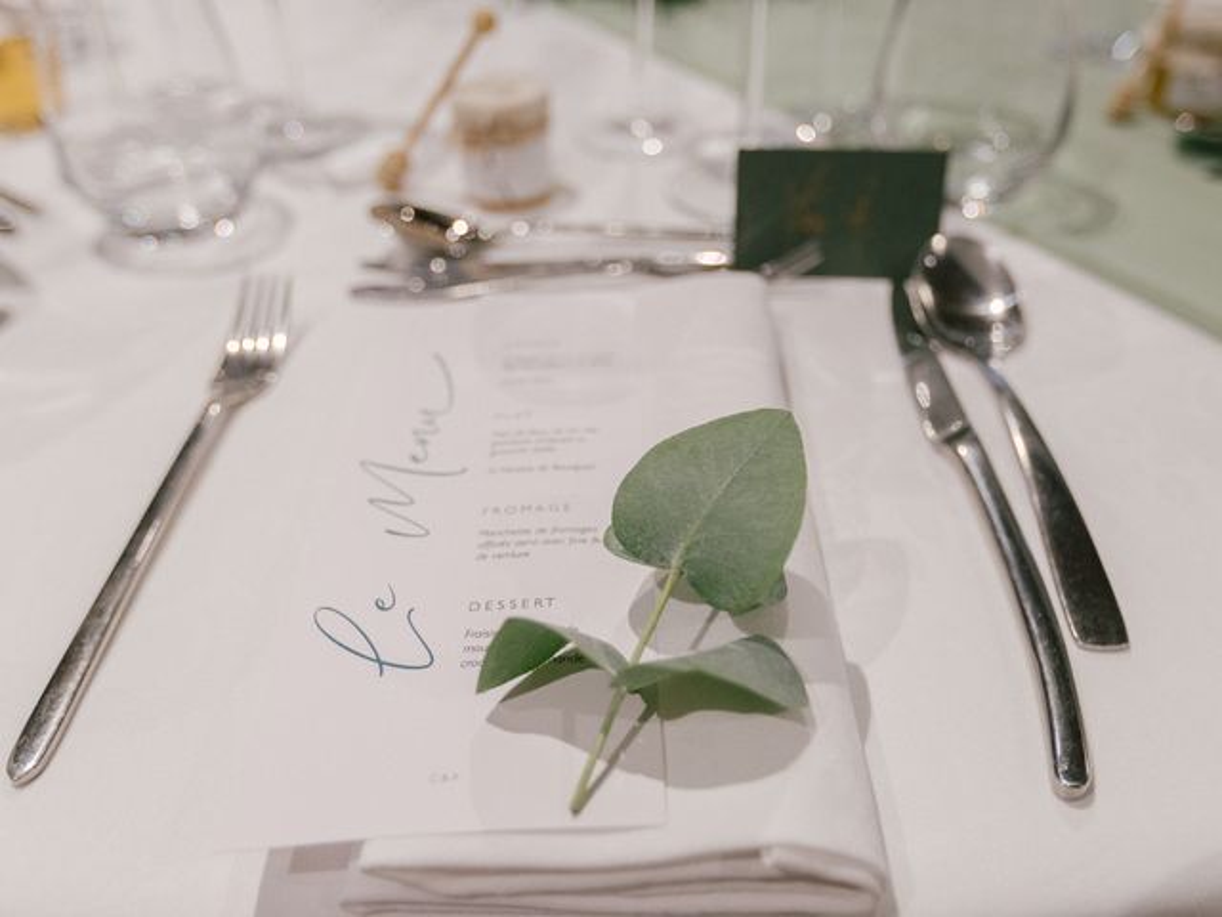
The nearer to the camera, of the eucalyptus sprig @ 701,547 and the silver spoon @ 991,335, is the eucalyptus sprig.
